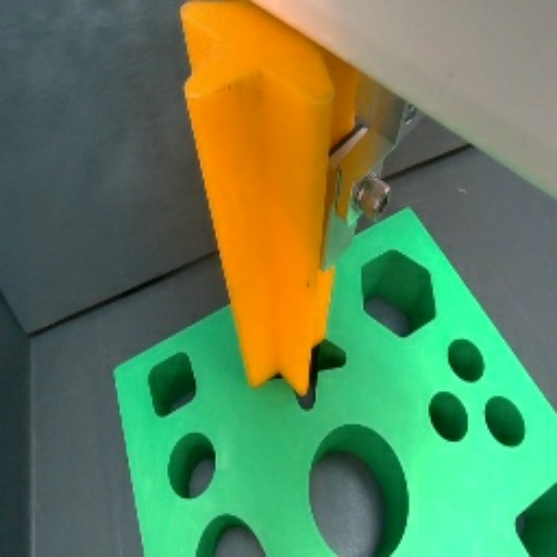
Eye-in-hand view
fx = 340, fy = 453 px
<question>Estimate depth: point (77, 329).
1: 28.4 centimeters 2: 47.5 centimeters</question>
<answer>1</answer>
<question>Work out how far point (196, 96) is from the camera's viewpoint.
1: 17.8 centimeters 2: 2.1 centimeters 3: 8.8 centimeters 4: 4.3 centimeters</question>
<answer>3</answer>
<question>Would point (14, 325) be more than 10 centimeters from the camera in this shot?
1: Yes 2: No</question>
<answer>1</answer>
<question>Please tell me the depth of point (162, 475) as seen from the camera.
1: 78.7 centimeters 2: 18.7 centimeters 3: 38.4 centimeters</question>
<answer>2</answer>
